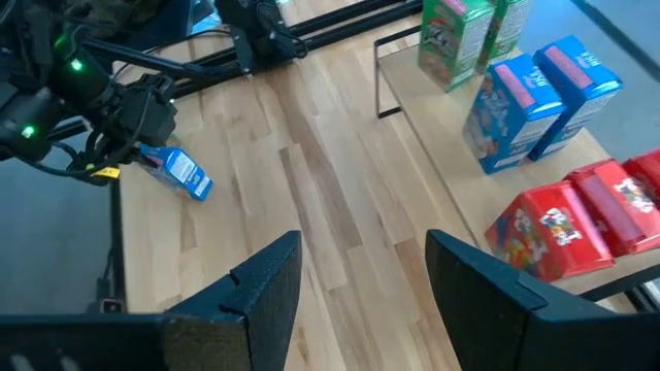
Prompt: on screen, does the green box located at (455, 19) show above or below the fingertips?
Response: Above.

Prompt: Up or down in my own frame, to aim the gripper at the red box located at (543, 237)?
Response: Down.

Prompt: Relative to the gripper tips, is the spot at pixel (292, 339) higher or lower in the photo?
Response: Lower.

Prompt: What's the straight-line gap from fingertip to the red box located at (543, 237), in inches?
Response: Roughly 8.7 in.

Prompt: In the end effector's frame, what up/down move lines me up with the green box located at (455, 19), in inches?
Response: 4.0 in up.

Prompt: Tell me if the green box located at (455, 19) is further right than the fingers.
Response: Yes.

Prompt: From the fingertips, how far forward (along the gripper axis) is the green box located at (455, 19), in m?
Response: Roughly 0.327 m.

